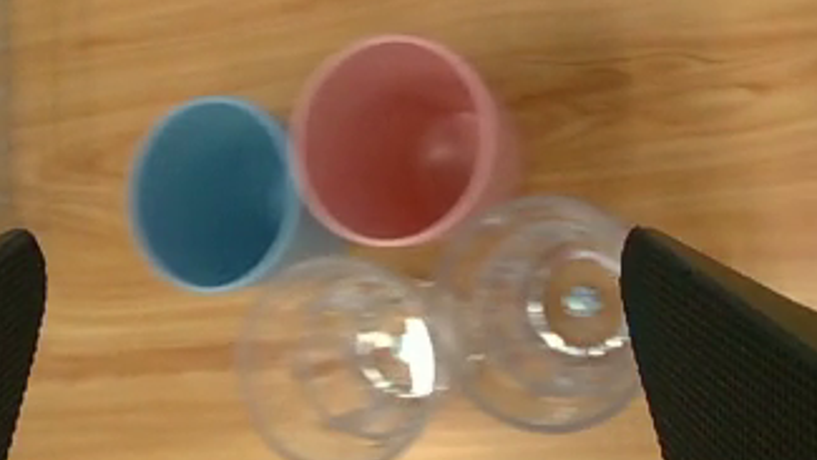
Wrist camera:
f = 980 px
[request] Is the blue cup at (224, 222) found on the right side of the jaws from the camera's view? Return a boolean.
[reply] False
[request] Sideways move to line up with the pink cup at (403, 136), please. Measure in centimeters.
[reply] Right 3.0cm.
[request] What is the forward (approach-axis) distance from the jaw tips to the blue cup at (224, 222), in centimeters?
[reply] 17.1cm.
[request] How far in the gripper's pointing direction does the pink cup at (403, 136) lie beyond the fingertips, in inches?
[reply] 7.9in.
